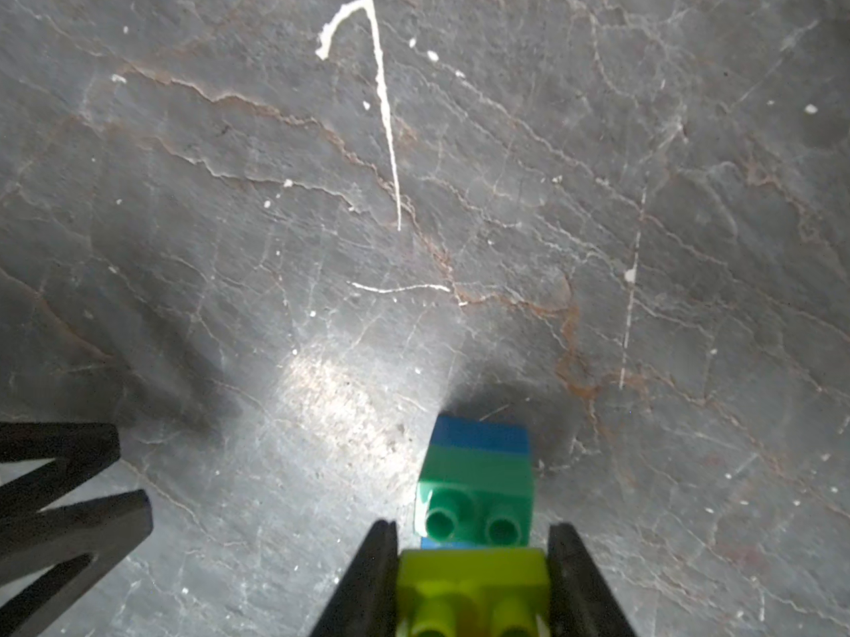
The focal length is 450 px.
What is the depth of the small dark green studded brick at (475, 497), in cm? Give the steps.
Physical size ≈ 3.0 cm
Endpoints: (417, 491), (532, 503)
Size in the image = √((532 - 417)² + (503 - 491)²) = 116 px
Depth = focal length × physical size / size in the image = 450 × 3.0 / 116 = 11.6 cm
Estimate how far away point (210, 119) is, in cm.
14.0
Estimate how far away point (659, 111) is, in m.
0.132
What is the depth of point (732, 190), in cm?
13.4
